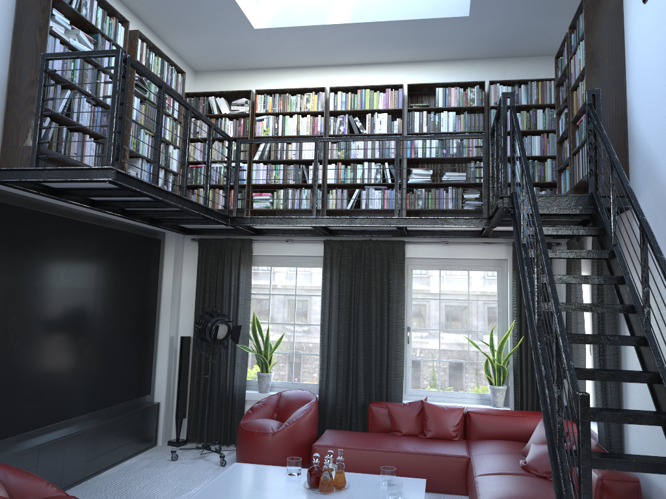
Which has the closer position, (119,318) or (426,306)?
(119,318)

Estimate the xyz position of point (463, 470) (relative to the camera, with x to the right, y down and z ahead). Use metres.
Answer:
(1.16, 2.17, 5.13)

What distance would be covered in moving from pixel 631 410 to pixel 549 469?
188 cm

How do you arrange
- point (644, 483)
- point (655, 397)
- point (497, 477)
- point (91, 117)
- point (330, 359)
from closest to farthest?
1. point (655, 397)
2. point (644, 483)
3. point (497, 477)
4. point (91, 117)
5. point (330, 359)

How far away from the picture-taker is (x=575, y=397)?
2325 mm

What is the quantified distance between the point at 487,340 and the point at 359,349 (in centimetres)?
142

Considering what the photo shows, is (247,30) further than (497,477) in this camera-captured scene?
Yes

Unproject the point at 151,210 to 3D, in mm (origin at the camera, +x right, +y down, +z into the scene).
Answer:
(-1754, -157, 5581)

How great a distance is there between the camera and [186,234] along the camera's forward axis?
7.04 meters

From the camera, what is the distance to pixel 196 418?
6659mm

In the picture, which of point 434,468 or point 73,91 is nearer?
point 73,91

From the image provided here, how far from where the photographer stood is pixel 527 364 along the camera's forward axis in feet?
19.9

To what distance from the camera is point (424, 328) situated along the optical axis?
21.5 feet

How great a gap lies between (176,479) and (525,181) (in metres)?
4.09

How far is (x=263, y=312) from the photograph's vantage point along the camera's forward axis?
6.92 metres

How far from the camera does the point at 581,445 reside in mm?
2185

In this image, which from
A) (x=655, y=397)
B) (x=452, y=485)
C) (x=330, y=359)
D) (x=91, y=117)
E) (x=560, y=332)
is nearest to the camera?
(x=560, y=332)

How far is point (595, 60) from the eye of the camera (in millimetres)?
4491

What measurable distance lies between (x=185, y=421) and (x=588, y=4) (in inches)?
234

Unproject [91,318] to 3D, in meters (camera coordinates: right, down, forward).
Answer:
(-2.26, 0.86, 5.40)

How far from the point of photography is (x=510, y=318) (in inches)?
247

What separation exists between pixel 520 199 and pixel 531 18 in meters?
2.64

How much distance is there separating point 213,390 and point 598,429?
4069mm
